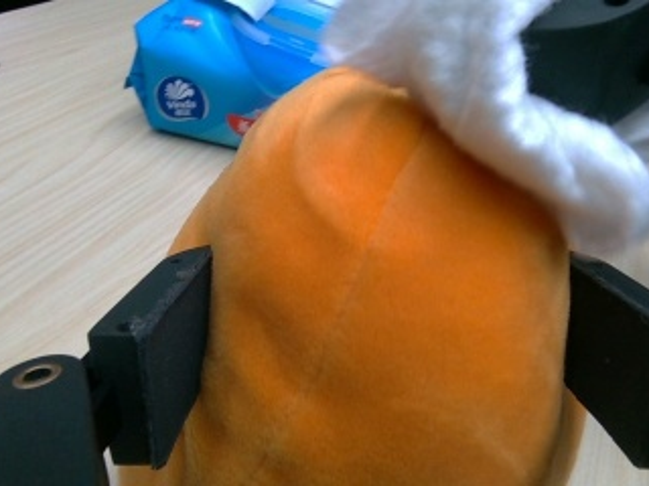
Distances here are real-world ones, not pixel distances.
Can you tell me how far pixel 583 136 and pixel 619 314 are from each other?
3.1cm

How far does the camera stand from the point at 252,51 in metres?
0.256

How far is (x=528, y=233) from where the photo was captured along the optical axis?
7.1 centimetres

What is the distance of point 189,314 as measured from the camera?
77mm

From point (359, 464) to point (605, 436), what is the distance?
0.520ft

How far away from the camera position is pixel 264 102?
257mm

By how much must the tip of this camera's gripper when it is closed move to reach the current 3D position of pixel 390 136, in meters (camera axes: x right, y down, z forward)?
(-0.001, -0.028, -0.028)

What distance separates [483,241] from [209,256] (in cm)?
5.0

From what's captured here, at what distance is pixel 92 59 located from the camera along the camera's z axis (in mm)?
373

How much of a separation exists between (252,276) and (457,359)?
36mm

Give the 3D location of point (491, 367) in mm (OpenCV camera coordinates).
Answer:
(25, 19, 65)

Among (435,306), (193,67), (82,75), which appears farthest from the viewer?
(82,75)

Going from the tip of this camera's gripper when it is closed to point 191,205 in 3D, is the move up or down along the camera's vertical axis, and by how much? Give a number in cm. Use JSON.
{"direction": "up", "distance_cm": 2.9}

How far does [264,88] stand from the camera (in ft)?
0.833

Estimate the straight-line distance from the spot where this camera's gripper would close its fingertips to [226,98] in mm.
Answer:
190

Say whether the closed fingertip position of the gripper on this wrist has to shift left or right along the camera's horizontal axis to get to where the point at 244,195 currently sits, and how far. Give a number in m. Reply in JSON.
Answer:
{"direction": "left", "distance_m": 0.028}

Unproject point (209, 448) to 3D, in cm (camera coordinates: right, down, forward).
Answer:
(-2.0, 3.6, 7.7)

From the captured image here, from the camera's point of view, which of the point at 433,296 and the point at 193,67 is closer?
the point at 433,296

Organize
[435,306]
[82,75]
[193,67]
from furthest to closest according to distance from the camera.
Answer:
[82,75]
[193,67]
[435,306]

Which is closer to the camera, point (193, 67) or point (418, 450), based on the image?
point (418, 450)

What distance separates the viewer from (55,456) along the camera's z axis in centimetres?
4.9

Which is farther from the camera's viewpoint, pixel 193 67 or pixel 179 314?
pixel 193 67

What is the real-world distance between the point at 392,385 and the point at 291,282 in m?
0.022

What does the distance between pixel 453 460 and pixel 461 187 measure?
0.150ft

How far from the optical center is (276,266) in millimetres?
73

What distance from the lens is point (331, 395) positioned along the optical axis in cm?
6.7

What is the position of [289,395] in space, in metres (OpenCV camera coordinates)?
(-0.006, 0.024, 0.070)
